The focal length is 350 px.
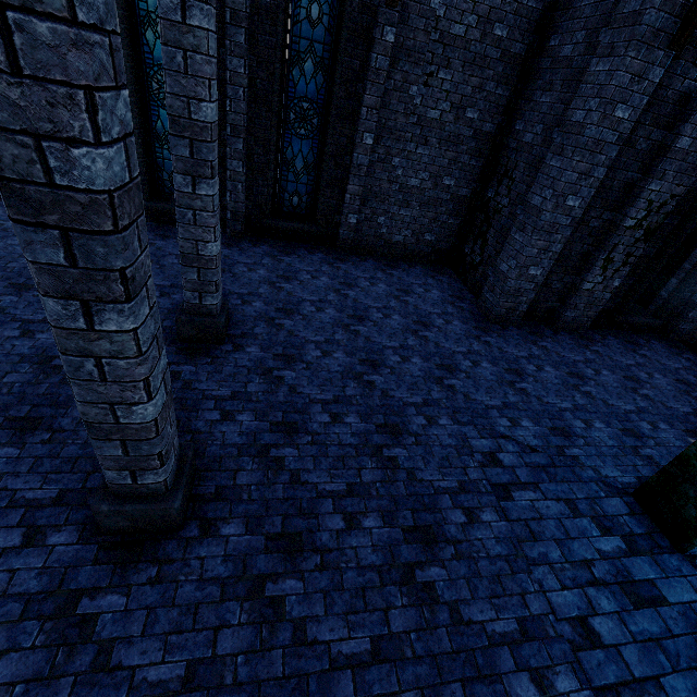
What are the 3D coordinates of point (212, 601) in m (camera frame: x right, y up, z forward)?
(-1.19, -2.23, 3.07)

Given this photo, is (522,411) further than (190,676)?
Yes

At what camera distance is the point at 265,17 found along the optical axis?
716cm

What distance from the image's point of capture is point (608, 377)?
7516 mm

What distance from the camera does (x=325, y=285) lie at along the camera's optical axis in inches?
327

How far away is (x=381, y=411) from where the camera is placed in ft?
17.6

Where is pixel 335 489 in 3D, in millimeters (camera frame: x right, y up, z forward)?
(-149, -1682, 4156)

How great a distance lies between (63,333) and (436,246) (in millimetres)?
10042

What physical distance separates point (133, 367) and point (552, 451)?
5716 mm

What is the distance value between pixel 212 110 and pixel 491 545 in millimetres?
5942

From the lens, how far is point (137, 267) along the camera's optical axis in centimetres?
207

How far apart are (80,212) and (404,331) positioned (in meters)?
6.19

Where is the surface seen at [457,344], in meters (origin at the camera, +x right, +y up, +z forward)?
(2.31, 0.08, 7.36)

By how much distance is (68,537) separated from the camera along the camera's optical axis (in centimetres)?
324

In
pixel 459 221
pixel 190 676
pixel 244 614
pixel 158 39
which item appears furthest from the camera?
pixel 459 221

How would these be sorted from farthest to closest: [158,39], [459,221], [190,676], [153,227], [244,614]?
1. [459,221]
2. [153,227]
3. [158,39]
4. [244,614]
5. [190,676]

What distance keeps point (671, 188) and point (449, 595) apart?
8628 millimetres

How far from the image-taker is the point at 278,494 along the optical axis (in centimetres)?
396

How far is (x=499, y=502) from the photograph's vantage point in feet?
14.8

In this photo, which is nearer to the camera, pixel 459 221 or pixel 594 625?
pixel 594 625

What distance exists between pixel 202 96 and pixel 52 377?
158 inches

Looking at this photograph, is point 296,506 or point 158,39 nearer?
point 296,506

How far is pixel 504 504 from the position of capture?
176 inches
